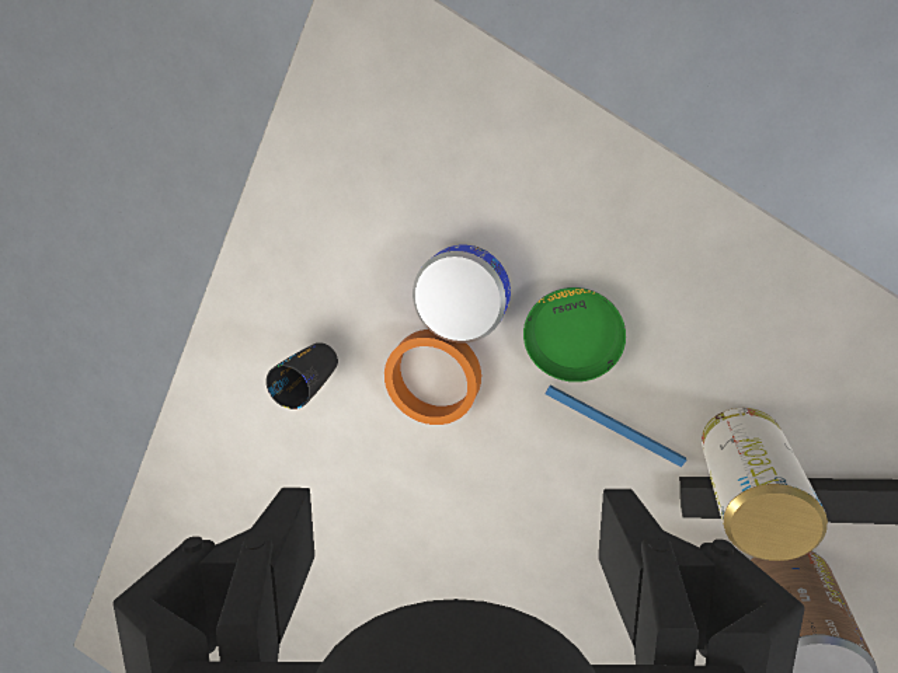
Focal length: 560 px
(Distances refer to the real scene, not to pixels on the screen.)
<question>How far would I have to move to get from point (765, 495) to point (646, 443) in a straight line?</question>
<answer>~0.141 metres.</answer>
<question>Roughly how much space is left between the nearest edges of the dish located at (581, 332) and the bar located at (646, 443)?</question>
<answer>~0.017 metres.</answer>
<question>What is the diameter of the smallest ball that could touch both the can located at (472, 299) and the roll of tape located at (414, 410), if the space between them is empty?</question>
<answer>~0.006 metres.</answer>
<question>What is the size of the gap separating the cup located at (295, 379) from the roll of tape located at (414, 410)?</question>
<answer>~0.058 metres.</answer>
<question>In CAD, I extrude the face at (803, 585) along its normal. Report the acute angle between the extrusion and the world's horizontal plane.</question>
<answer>~0 deg.</answer>
